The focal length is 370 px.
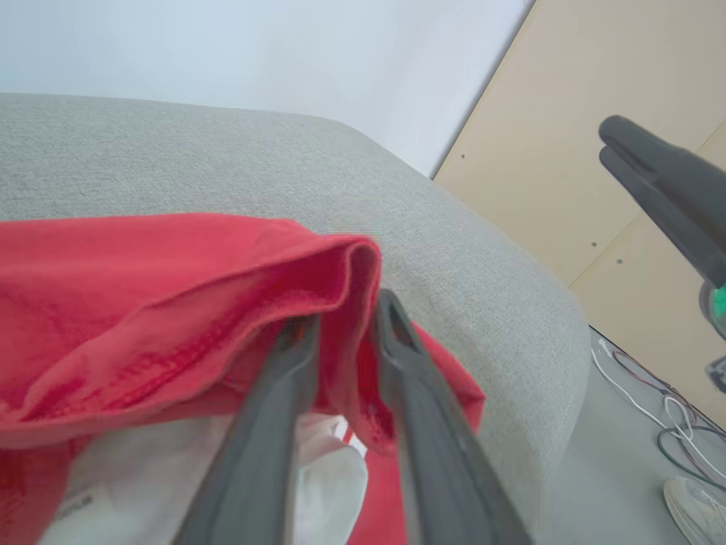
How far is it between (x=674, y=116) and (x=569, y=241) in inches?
15.49

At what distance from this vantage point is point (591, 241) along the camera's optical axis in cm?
112.8

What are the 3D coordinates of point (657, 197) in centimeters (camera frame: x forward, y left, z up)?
(14.3, -10.9, 2.8)

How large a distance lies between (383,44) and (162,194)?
2.380 feet

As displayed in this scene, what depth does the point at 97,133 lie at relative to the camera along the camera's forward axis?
0.862 ft

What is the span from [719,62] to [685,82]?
0.07 meters

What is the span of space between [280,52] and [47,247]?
0.62 m

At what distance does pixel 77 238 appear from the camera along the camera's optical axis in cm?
13.9

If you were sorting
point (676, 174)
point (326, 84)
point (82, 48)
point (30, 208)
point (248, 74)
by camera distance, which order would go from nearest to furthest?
point (676, 174)
point (30, 208)
point (82, 48)
point (248, 74)
point (326, 84)

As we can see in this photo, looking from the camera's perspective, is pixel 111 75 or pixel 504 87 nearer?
pixel 111 75

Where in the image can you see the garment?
(75,303)

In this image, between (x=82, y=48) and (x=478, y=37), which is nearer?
(x=82, y=48)

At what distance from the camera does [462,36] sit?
973 millimetres

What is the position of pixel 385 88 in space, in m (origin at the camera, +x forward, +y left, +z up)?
(0.882, -0.050, 0.433)

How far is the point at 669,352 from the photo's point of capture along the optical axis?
1.06 metres

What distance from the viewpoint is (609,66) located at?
0.97m

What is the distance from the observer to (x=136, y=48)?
463 millimetres

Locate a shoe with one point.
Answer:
(718, 515)

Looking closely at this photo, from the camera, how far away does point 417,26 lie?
2.737 ft
